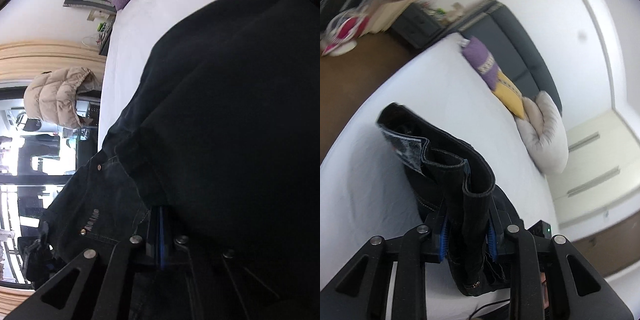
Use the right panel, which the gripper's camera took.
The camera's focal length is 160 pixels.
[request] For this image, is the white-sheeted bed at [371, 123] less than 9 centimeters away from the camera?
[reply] nope
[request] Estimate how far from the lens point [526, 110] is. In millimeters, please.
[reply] The camera is 1523 millimeters from point [526, 110].
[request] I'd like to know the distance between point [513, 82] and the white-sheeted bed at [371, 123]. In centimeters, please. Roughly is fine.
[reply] Estimated: 206 centimeters.
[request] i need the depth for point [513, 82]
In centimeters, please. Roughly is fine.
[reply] Its depth is about 189 centimeters.
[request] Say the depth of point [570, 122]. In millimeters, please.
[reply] Looks like 2462 millimeters.
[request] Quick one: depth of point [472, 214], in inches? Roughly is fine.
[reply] Looks like 3 inches.
